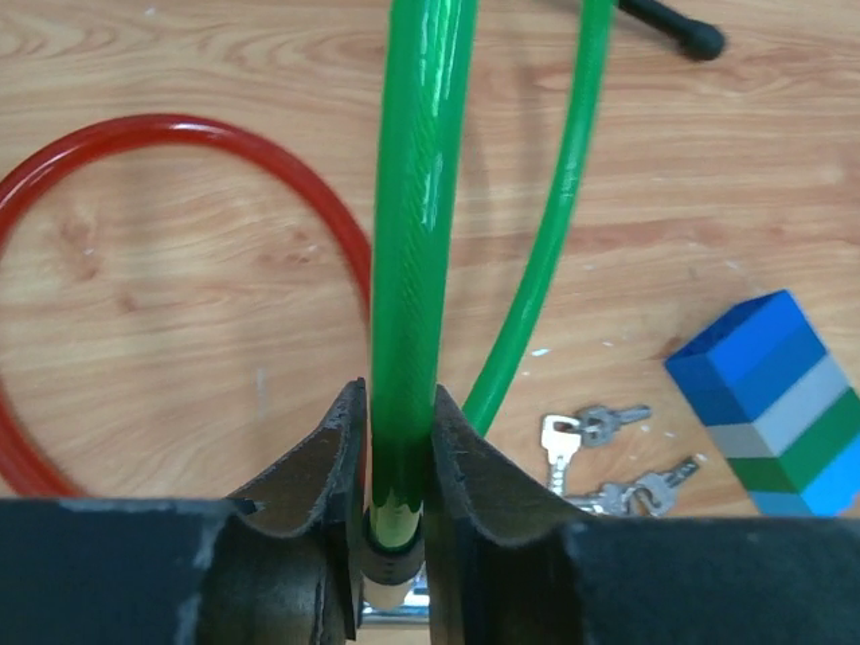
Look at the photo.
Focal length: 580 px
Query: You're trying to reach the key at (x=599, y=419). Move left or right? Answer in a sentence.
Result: Relative to the end effector, the key at (x=599, y=419) falls on the right.
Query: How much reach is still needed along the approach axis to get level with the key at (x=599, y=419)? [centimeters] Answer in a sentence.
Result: In the pointing direction, the distance still to close between the jaws and the key at (x=599, y=419) is 6.0 cm.
